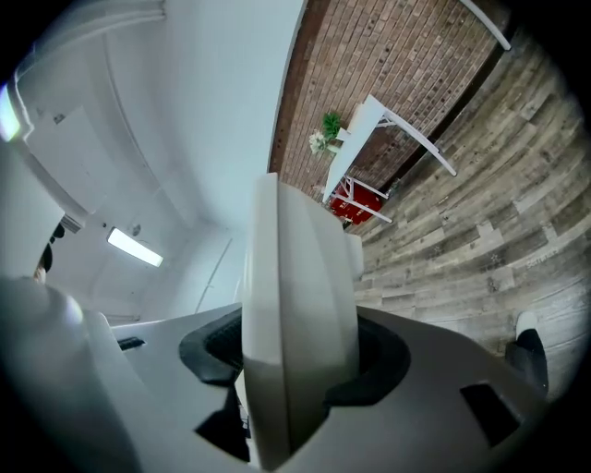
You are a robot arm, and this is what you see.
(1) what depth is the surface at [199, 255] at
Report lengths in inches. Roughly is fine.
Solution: 115 in
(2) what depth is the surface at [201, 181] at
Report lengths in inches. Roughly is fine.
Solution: 83 in
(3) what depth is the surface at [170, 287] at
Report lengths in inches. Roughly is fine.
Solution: 95 in
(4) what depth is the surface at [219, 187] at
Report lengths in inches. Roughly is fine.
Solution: 84 in
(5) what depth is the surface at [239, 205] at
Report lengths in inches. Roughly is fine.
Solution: 96 in
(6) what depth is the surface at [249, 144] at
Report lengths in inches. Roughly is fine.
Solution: 53 in
